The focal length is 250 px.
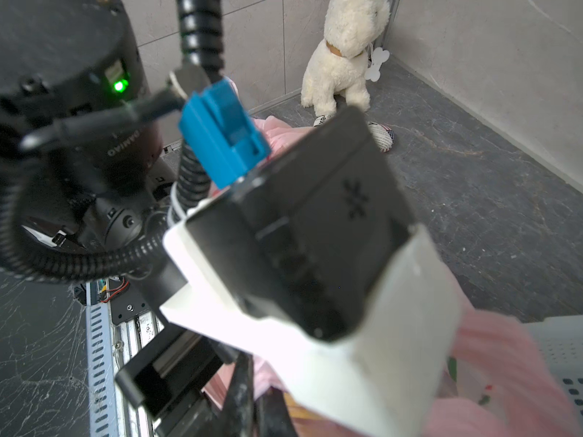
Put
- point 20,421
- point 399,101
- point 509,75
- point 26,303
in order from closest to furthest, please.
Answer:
point 20,421, point 26,303, point 509,75, point 399,101

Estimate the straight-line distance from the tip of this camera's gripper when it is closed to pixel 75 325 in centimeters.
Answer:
46.3

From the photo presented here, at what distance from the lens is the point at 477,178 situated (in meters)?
0.491

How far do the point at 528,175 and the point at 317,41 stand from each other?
1.688 feet

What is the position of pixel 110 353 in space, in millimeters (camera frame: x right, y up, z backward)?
(-287, -200, -351)

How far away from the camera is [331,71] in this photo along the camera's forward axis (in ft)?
1.678

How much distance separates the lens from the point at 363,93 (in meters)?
0.566

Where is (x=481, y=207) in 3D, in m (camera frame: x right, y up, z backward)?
(0.316, 0.018, -0.462)

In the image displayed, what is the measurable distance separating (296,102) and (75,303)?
61.6 cm

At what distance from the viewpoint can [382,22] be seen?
46.1cm

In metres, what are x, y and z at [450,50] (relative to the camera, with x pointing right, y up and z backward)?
(0.337, 0.338, -0.582)

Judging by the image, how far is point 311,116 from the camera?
592 mm

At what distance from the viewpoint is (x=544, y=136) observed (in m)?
0.505

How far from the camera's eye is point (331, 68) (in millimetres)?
509

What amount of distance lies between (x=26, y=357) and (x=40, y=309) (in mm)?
71

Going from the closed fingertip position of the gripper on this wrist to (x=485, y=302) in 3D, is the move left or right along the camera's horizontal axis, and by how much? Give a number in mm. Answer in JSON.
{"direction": "right", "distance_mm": 283}

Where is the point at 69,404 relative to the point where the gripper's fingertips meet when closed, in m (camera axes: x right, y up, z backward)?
(-0.316, -0.207, -0.224)

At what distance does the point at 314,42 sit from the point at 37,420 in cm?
87.7

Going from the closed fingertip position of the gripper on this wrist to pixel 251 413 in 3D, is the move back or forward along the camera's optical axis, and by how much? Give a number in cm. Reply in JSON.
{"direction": "back", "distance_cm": 3.0}

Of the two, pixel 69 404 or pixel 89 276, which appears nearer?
pixel 89 276

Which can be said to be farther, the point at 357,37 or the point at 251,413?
the point at 357,37

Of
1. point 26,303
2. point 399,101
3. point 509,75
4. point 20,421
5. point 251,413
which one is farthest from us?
point 399,101

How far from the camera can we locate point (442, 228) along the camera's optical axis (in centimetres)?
44.5

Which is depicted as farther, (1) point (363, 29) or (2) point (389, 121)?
(2) point (389, 121)

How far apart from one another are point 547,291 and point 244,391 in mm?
493

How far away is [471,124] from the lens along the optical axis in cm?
55.5

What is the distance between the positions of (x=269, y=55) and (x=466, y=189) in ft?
1.646
